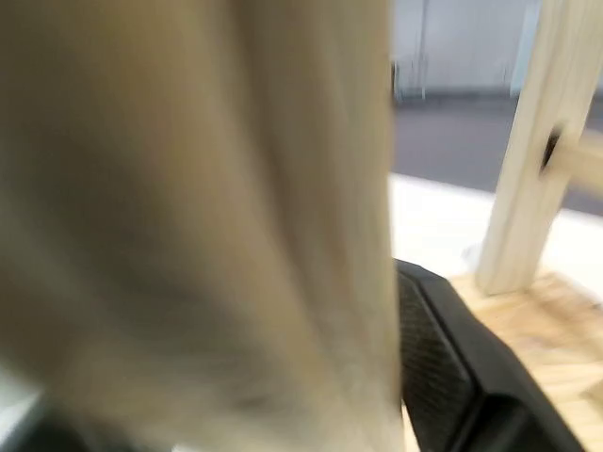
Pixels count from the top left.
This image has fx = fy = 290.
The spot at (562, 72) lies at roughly 173 millimetres from the camera.
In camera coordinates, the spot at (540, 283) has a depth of 253 millimetres.
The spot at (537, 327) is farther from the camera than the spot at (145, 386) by 154 millimetres.
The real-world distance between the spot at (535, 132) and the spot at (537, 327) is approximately 142 millimetres.
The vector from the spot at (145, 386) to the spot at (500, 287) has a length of 277 millimetres.
